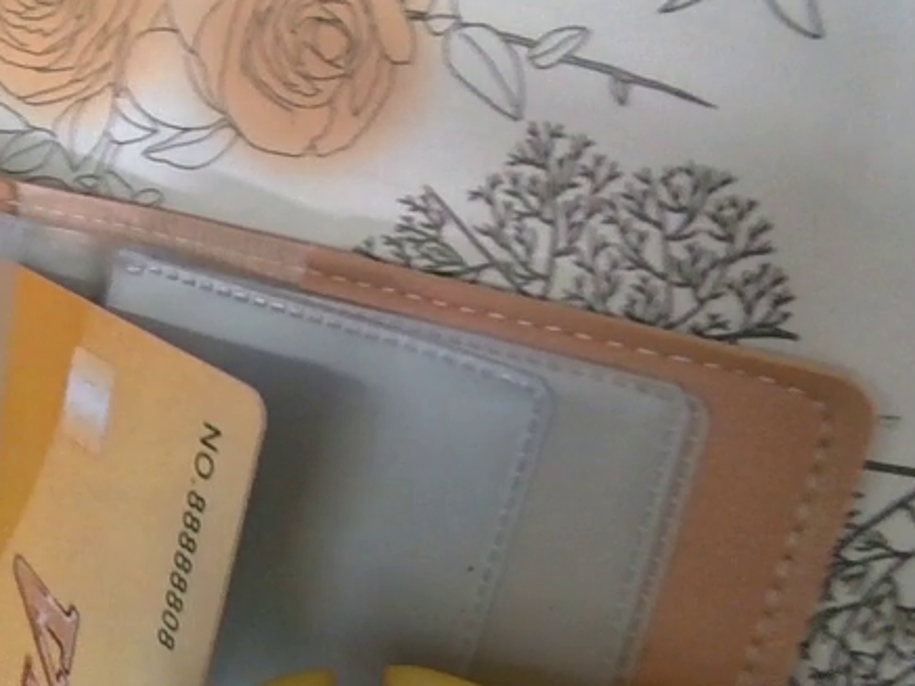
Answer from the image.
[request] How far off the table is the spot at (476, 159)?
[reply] roughly 0.0 cm
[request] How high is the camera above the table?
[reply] roughly 8.9 cm
